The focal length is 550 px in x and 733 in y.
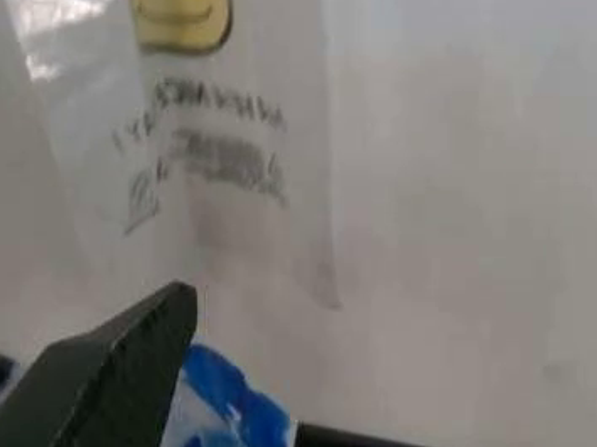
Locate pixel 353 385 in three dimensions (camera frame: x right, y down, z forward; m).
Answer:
(0.059, 0.129, 0.573)

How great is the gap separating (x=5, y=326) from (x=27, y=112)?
238mm

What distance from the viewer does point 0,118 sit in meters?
0.56

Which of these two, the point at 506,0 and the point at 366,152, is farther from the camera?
the point at 366,152

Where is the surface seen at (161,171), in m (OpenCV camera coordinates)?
(-0.117, -0.033, 0.499)

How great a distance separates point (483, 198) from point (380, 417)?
227mm

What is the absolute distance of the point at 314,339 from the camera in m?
0.56

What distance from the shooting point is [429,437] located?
0.57 metres

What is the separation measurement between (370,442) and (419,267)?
185 mm

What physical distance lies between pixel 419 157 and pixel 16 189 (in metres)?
0.41

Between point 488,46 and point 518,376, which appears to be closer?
point 488,46

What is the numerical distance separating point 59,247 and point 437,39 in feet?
1.39

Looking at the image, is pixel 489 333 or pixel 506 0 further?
pixel 489 333

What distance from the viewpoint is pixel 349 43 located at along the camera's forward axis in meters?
0.43

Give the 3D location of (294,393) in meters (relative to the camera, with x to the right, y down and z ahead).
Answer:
(-0.004, 0.141, 0.601)

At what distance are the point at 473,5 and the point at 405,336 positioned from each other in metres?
0.24

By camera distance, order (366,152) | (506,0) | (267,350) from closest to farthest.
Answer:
(506,0) < (366,152) < (267,350)

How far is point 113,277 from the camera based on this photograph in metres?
0.48

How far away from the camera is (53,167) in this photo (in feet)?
1.87

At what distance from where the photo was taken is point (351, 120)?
1.495ft

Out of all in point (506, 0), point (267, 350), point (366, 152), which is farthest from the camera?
point (267, 350)

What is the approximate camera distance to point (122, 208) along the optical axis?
0.47m

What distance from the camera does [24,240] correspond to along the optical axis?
62.3 centimetres
